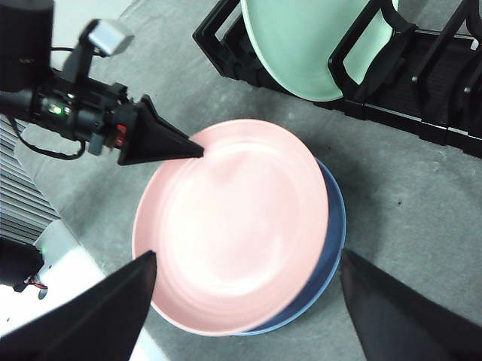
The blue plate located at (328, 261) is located 194 millimetres from the end effector's fingertips.
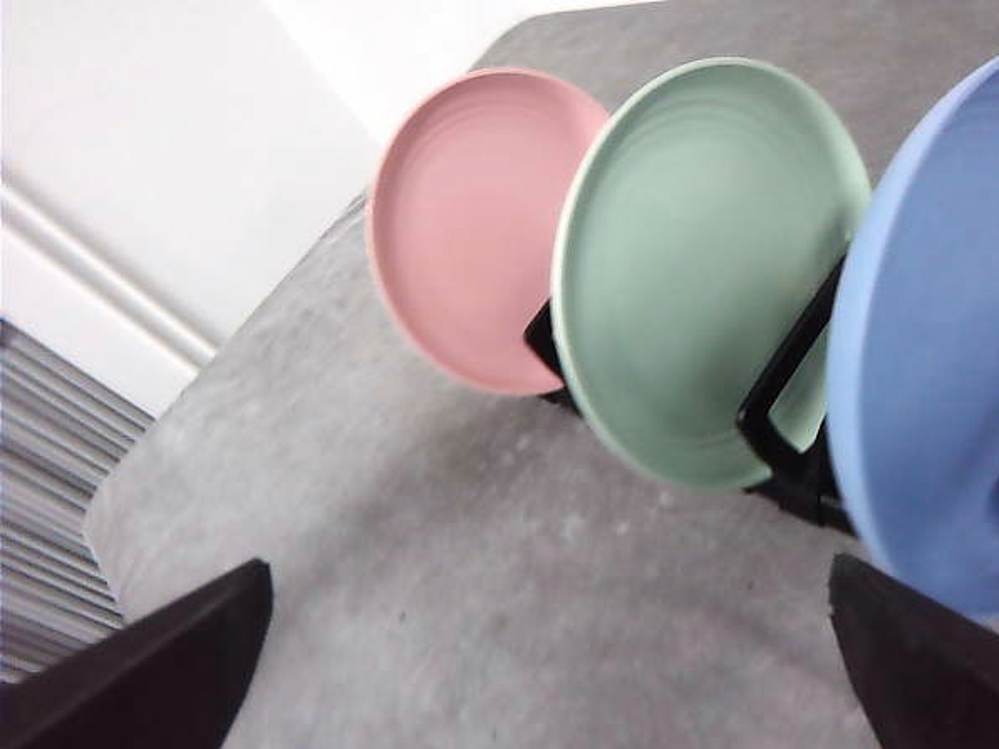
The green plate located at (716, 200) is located 289 millimetres from the end effector's fingertips.
